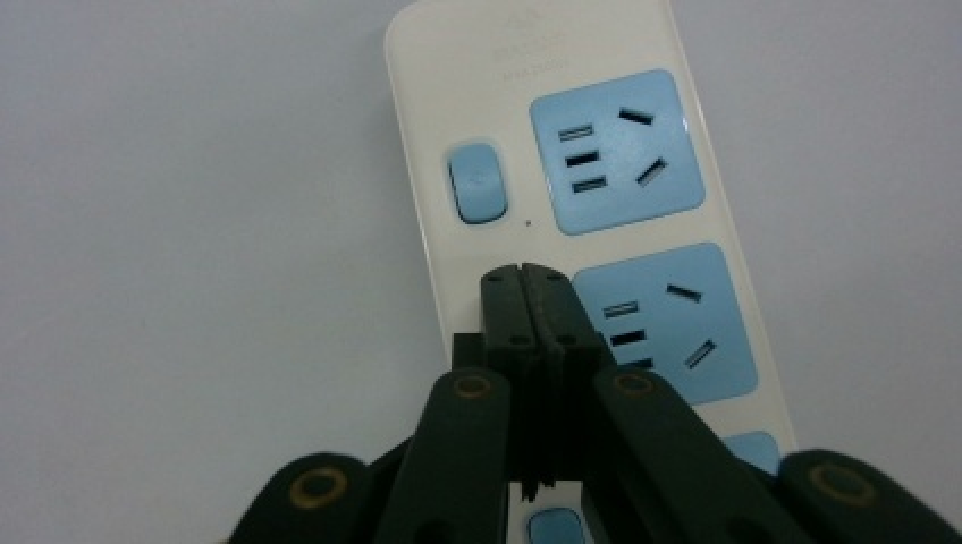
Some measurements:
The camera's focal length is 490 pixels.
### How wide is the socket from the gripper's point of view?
Close to 1.3 inches.

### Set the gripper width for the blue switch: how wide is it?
About 0.5 inches.

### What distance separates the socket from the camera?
4.4 inches from the camera.

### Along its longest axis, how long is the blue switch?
0.7 inches.

